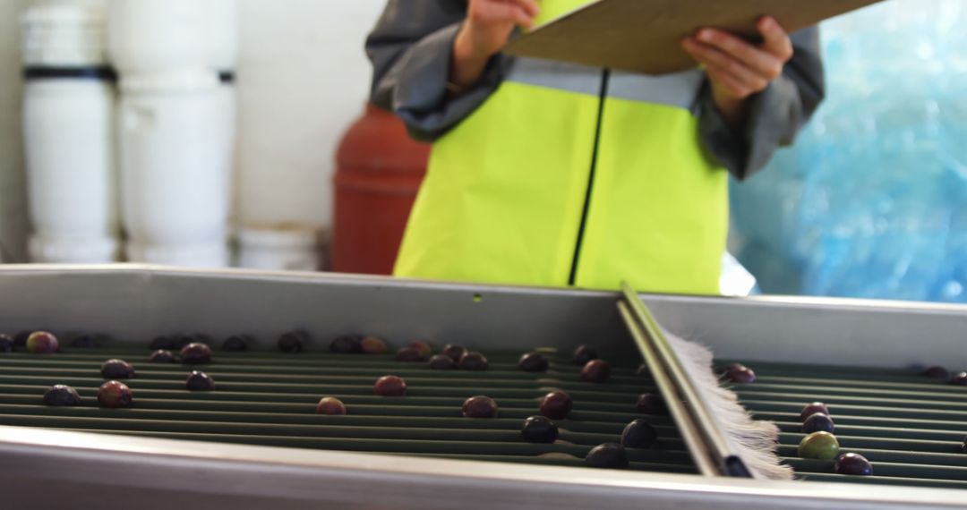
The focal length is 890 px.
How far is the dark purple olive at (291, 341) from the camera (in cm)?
107.3
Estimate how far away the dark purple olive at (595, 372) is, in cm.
98.7
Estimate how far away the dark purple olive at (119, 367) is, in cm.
92.2
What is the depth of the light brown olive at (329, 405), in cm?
81.8
